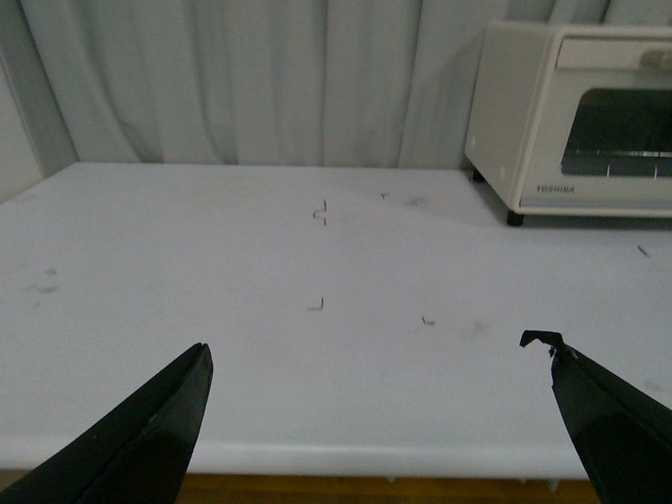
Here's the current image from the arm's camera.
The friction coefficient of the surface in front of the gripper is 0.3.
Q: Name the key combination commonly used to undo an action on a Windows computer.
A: Ctrl+Z
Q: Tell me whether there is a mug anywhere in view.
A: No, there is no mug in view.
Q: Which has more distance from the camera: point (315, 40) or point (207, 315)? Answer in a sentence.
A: Between point (207, 315) and point (315, 40), the object deeper in the scene is point (315, 40).
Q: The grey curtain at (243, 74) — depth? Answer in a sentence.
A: The camera sees the grey curtain at (243, 74) at a depth of 621 mm.
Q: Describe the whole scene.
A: A white tabletop with a few small dark marks fills most of the view, with pale curtains behind it. A cream Toshiba toaster oven stands at the back right, partly cut off by the edge of the photo. Two black gripper fingers reach in from the lower corners.
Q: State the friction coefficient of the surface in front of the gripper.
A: 0.3
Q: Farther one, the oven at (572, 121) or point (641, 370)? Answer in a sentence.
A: Of the oven at (572, 121) and point (641, 370), the one with the larger depth is the oven at (572, 121).
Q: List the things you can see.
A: A toaster oven, a white table, pale curtains and two black gripper fingers.
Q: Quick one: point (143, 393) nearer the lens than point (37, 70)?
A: yes
